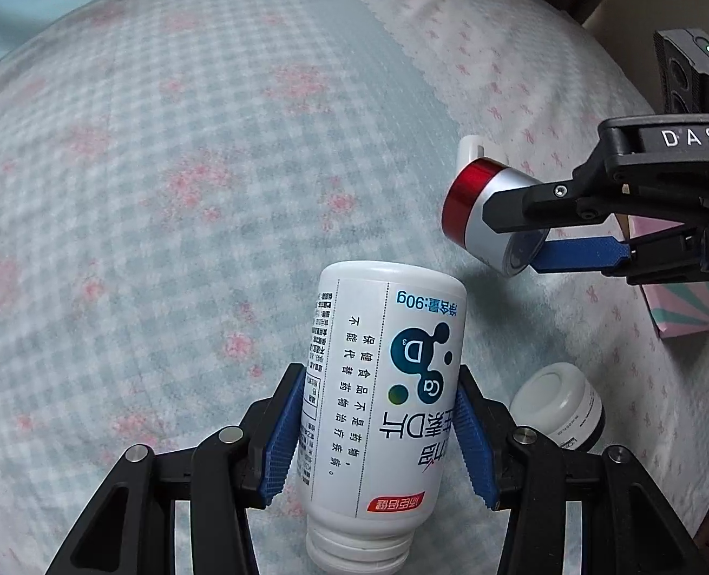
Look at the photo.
Question: So how far away from us is the glossy white plastic bottle at column 379, row 389 in this picture?
Answer: That's 8.7 cm.

Question: The spot at column 415, row 485 and the spot at column 572, row 164: how much farther off is the second one?
Answer: Approximately 17.1 cm.

Question: If I'm looking through this camera, how far away is the spot at column 215, row 312?
Answer: It's about 16.8 cm away.

Question: From the camera, how far is the spot at column 350, row 539?
Answer: I'd say 8.5 cm.

Question: Say whether the spot at column 350, row 508 sits closer to the lens than the spot at column 497, row 283 does.
Answer: yes

Question: At what distance from the camera does the spot at column 102, row 229 appear?
Answer: About 16.2 cm from the camera.

